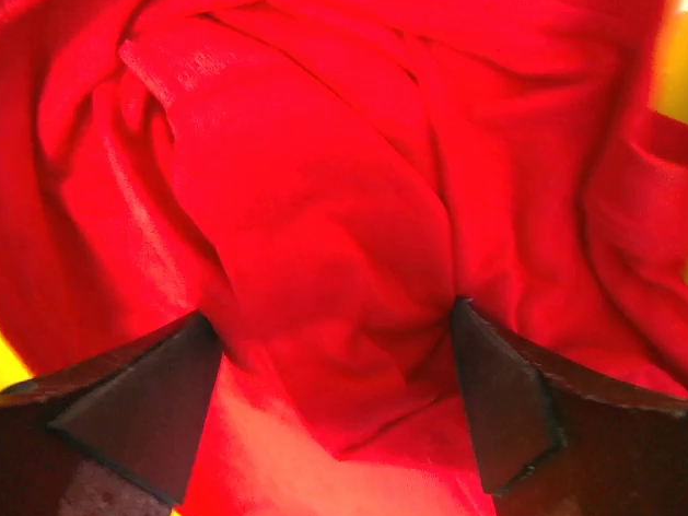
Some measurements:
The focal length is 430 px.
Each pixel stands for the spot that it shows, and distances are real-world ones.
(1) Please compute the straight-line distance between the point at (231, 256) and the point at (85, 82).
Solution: 0.057 meters
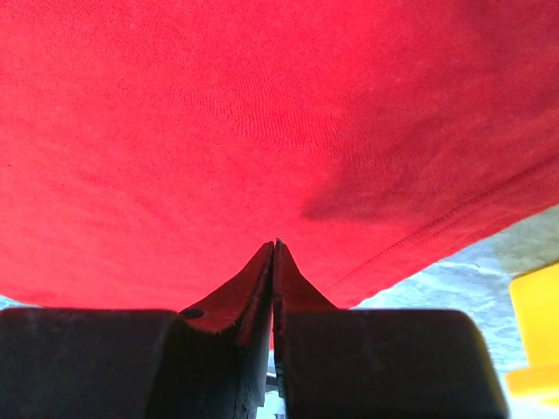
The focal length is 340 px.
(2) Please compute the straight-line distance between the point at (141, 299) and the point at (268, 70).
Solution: 0.220 meters
